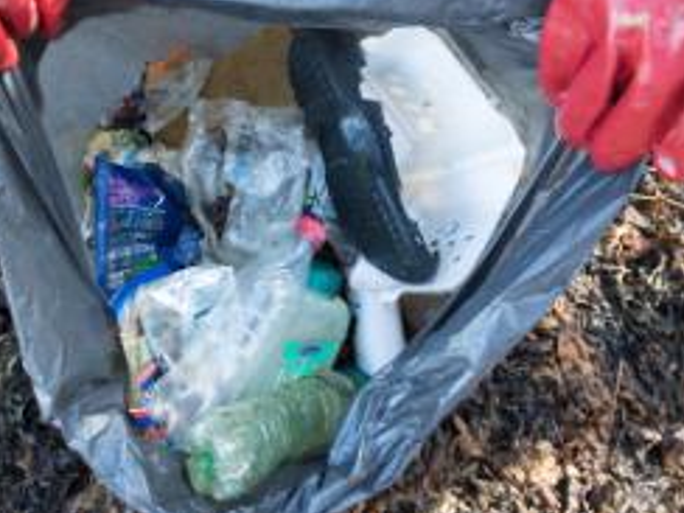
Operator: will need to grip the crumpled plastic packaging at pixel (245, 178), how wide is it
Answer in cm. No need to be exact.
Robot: 11
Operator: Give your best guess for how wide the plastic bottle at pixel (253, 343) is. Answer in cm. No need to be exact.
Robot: 8
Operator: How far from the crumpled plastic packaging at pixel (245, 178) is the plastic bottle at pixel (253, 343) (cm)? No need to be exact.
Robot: 15
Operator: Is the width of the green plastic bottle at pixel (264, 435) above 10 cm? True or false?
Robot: false
